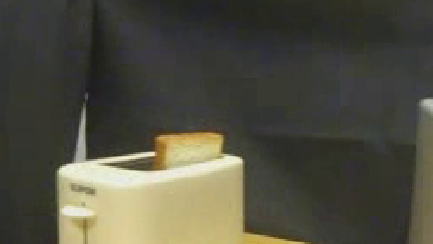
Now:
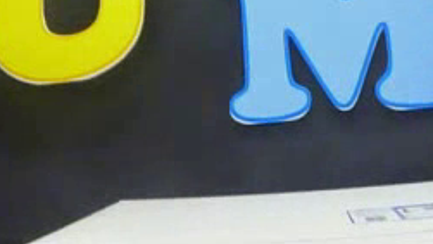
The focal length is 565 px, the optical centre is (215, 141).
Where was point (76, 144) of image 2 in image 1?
[421, 42]
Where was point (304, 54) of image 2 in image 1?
out of view
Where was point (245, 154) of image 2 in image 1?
out of view
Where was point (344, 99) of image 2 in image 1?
out of view
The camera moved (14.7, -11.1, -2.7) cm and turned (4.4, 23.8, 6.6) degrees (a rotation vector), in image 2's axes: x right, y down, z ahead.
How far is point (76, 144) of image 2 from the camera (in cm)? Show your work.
Match in image 1: (421, 42)
Lens distortion: too large to triangulate
Depth ≈ 79.7 cm
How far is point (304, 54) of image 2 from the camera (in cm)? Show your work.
Match in image 1: out of view, so can't triangulate
Depth ≈ 73.0 cm
